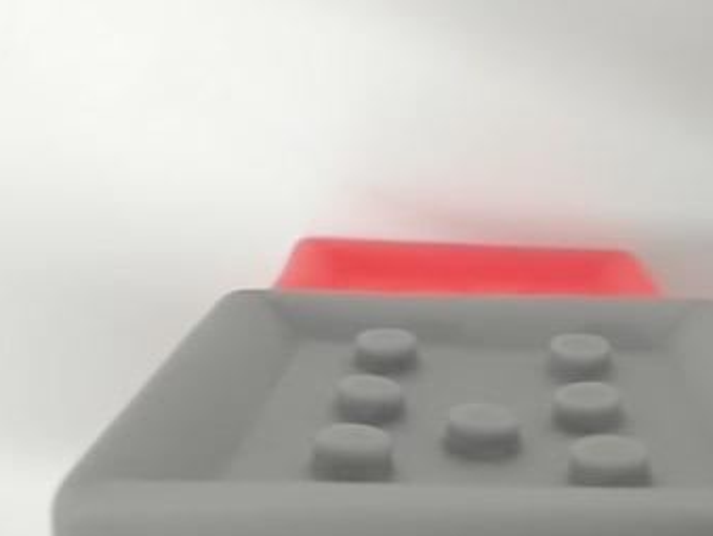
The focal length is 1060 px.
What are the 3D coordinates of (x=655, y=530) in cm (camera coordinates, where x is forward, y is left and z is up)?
(6.8, -2.0, -1.7)

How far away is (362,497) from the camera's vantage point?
0.071 m

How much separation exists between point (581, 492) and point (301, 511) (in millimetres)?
19

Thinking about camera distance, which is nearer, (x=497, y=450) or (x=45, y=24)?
(x=497, y=450)

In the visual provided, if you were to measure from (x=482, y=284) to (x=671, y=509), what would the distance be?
8.8 cm

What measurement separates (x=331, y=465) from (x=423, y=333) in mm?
35

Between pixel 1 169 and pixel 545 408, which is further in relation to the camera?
pixel 1 169

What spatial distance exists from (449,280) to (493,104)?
0.100ft

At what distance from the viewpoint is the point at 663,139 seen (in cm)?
16.5

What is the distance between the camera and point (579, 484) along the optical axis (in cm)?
7.5

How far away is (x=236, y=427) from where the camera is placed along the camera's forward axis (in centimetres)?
8.5

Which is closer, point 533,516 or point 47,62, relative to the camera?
point 533,516

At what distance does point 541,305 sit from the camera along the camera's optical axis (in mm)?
112

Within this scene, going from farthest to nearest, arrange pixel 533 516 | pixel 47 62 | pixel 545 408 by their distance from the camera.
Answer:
pixel 47 62, pixel 545 408, pixel 533 516

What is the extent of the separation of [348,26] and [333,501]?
0.110 metres

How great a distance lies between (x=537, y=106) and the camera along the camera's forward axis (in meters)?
0.167

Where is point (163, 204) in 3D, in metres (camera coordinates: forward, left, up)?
(0.177, 0.031, 0.010)

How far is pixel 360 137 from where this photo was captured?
17.1cm

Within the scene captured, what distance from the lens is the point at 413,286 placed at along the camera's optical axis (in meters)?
0.153

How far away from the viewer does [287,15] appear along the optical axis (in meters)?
0.169

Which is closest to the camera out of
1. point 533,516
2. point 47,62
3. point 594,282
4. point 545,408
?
point 533,516

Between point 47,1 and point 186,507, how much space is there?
0.121 m

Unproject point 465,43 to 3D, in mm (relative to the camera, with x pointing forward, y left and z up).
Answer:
(166, -17, 34)
